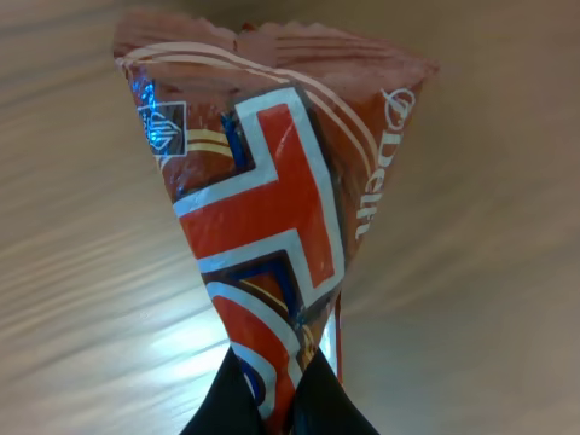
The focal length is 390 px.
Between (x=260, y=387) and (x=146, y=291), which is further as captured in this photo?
(x=146, y=291)

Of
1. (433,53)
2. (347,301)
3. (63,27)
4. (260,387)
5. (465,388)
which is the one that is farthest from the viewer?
(465,388)

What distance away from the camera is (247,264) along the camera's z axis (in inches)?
2.49

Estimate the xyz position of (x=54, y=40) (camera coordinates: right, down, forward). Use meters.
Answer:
(-0.123, -0.093, 0.196)

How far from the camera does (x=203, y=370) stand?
252 mm

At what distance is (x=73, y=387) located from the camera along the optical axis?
23.8 centimetres

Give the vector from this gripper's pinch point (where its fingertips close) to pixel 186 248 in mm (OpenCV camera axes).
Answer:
(-56, -16, 138)

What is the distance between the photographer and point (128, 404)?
24.8cm

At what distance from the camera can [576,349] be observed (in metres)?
0.300

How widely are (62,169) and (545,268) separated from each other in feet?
1.040

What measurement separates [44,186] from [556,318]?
0.349 m

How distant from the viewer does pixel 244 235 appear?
6.3 centimetres

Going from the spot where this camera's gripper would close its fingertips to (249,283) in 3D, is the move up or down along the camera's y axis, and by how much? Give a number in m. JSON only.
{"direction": "up", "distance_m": 0.024}

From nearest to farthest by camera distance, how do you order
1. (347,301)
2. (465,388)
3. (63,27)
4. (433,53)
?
(63,27) < (433,53) < (347,301) < (465,388)

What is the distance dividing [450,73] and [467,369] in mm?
203

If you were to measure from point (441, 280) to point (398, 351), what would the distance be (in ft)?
0.185

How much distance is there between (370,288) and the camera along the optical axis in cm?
25.9

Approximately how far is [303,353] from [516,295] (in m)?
0.264

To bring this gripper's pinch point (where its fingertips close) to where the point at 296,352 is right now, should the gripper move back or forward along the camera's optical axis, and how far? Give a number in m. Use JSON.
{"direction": "back", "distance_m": 0.028}

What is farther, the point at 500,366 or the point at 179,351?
the point at 500,366

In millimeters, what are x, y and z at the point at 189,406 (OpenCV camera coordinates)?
(-67, 125, 255)

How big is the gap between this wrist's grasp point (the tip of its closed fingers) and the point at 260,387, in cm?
3.1

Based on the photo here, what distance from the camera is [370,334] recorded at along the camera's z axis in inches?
10.51

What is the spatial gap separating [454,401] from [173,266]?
224 mm

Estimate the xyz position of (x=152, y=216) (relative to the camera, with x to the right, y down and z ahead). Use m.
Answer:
(-0.080, 0.000, 0.225)

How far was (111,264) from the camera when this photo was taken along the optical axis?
226 mm
